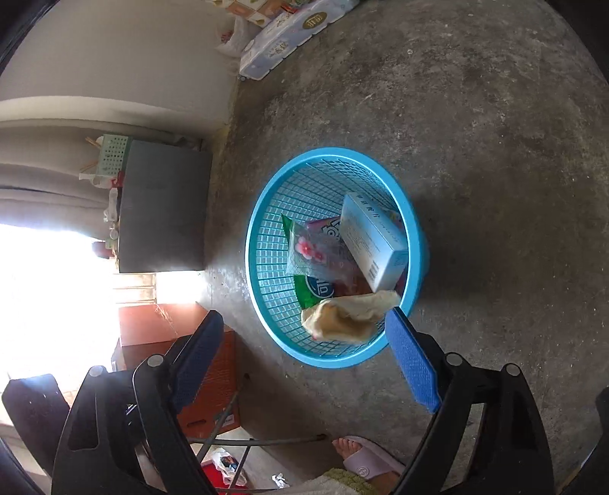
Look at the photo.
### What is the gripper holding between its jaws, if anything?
Nothing, the jaws are open

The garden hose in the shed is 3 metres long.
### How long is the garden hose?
3 metres

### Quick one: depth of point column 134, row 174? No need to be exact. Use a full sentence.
The camera sees point column 134, row 174 at a depth of 730 mm.

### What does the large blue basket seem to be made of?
Plastic

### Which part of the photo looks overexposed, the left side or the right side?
The left side

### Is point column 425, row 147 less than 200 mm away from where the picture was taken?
no

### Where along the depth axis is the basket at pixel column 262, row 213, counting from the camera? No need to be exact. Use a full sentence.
The basket at pixel column 262, row 213 has a depth from the camera of 332 mm.

